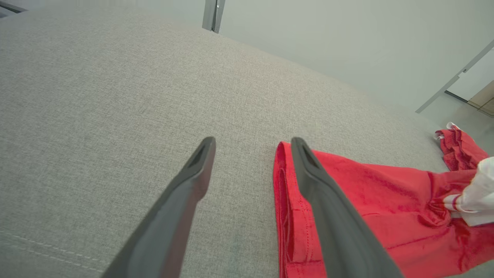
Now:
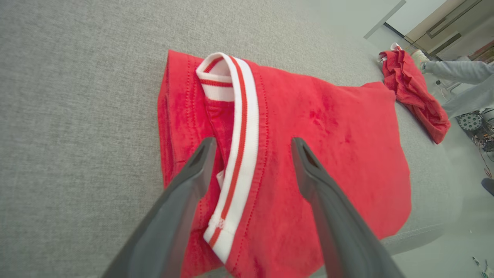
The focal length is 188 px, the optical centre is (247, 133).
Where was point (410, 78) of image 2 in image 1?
[470, 157]
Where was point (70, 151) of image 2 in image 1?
[229, 200]
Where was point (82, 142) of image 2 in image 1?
[235, 195]
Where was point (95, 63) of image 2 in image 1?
[240, 148]
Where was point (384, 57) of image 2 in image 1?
[441, 135]
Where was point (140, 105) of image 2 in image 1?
[263, 175]
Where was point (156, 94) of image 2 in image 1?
[271, 168]
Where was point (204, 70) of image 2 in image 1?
hidden
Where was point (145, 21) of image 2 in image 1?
[262, 121]
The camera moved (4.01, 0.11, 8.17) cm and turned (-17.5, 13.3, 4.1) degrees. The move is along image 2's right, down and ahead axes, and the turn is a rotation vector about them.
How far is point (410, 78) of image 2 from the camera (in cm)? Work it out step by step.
Match in image 1: (470, 157)
Lens distortion: too large to triangulate
Estimated depth ≈ 29.6 cm
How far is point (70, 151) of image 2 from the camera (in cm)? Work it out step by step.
Match in image 1: (229, 200)
Lens distortion: too large to triangulate
Estimated depth ≈ 9.7 cm
